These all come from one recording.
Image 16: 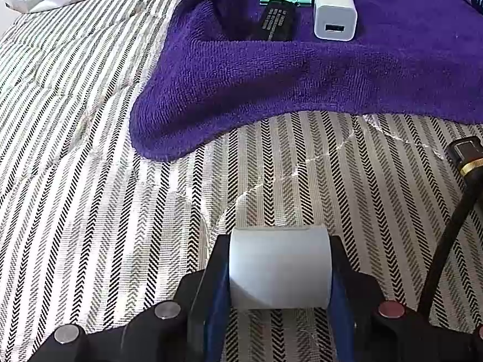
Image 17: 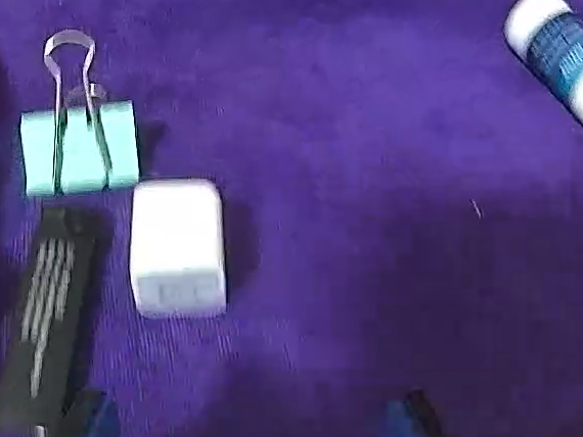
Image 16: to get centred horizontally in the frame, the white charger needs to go left.
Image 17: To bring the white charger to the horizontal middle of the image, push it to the right.
